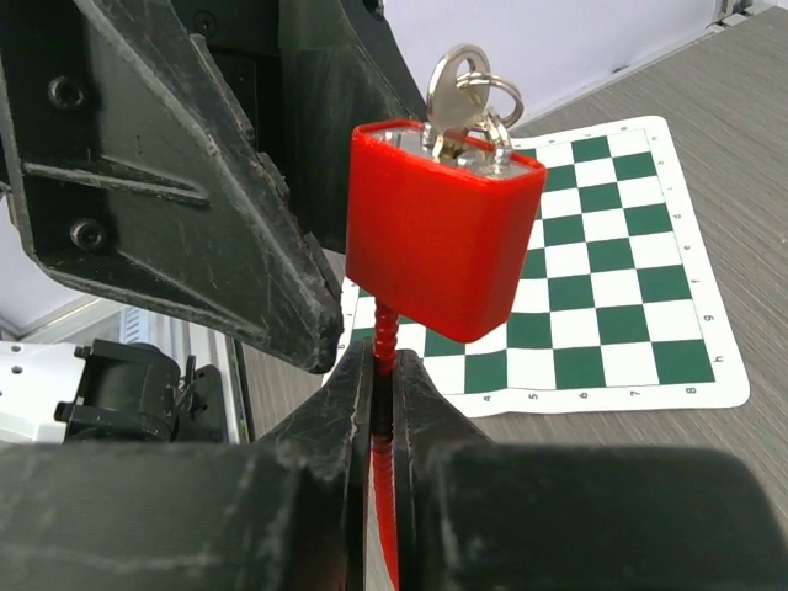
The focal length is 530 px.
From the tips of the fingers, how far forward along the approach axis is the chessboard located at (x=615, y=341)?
6.3 in.
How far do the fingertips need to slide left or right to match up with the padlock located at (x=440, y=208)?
0.4 in right.
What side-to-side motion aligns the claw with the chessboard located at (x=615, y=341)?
7.0 in right.
